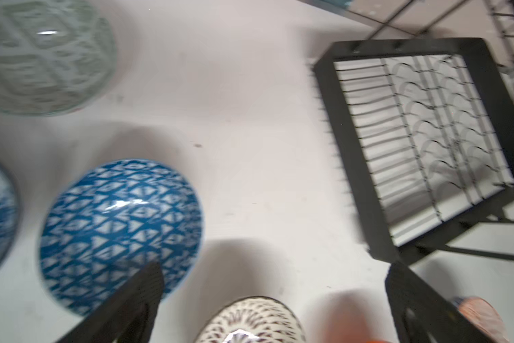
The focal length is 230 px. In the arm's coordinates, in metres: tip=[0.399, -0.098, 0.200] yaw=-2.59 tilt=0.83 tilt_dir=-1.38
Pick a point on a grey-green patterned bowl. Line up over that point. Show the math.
Grey-green patterned bowl: at (33, 45)
Going straight down, the gripper lands at: (210, 236)
Error right in the picture ≈ -0.191 m
Error up in the picture ≈ 0.178 m
Picture right, in the arm's axes = (cos(yaw), sin(yaw)) = (cos(-2.59), sin(-2.59)) = (-0.852, -0.524)
Picture up, in the arm's axes = (-sin(yaw), cos(yaw)) = (0.524, -0.852)
Move = error right · picture right + error up · picture up = -0.191 · (-0.852, -0.524) + 0.178 · (0.524, -0.852) = (0.256, -0.052) m
Target = tip + move = (0.399, -0.098) + (0.256, -0.052) = (0.655, -0.150) m
Length of the move = √(0.256² + (-0.052)²) = 0.261 m
Lined up to begin with (within 0.02 m)? 0.261 ≥ 0.02, so no
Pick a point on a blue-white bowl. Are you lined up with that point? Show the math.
Blue-white bowl: at (123, 220)
Going straight down, the gripper lands at: (210, 236)
Error right in the picture ≈ -0.088 m
Error up in the picture ≈ 0.018 m
Picture right, in the arm's axes = (cos(yaw), sin(yaw)) = (cos(-2.59), sin(-2.59)) = (-0.852, -0.524)
Picture up, in the arm's axes = (-sin(yaw), cos(yaw)) = (0.524, -0.852)
Move = error right · picture right + error up · picture up = -0.088 · (-0.852, -0.524) + 0.018 · (0.524, -0.852) = (0.084, 0.031) m
Target = tip + move = (0.399, -0.098) + (0.084, 0.031) = (0.483, -0.067) m
Length of the move = √(0.084² + 0.031²) = 0.090 m
Lined up (within 0.02 m)? 0.090 ≥ 0.02, so no
